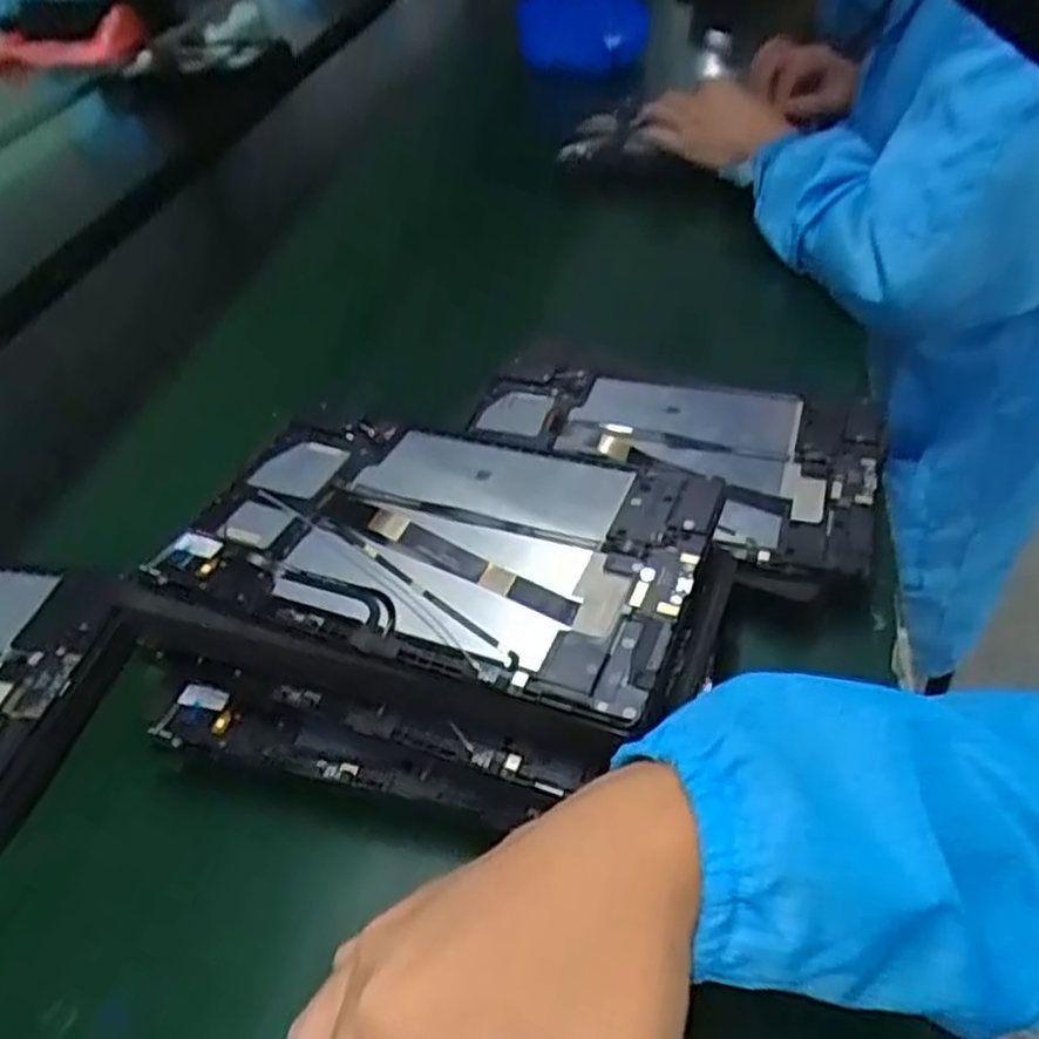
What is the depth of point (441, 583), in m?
0.40
